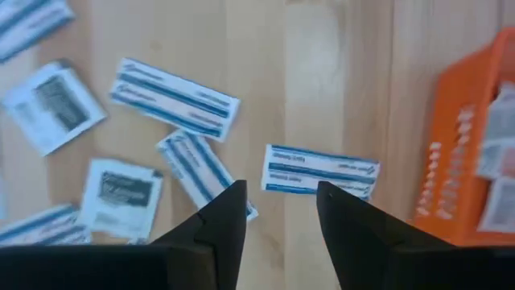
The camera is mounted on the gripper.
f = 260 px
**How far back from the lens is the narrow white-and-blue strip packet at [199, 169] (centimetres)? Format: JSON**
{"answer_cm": 19.2}

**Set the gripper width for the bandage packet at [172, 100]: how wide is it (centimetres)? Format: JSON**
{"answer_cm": 3.3}

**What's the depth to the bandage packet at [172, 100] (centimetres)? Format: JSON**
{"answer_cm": 18.6}

